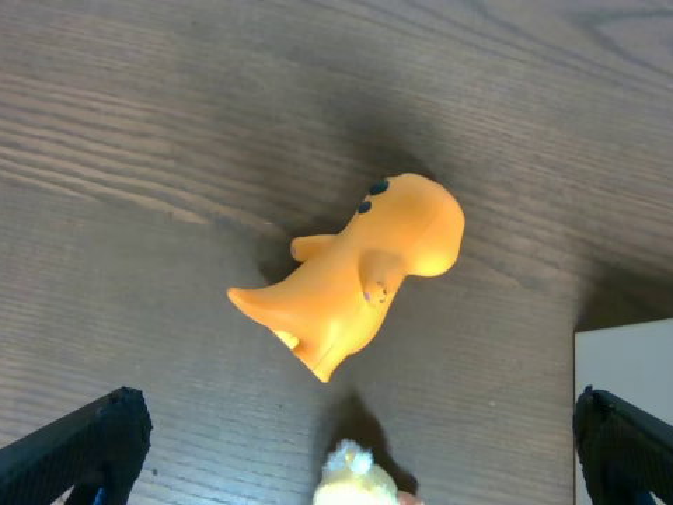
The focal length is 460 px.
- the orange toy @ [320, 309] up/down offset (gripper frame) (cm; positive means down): 6
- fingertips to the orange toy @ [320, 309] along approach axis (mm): 135
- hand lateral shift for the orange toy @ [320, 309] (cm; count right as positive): -2
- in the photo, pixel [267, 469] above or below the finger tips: below
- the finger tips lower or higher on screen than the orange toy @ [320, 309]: lower
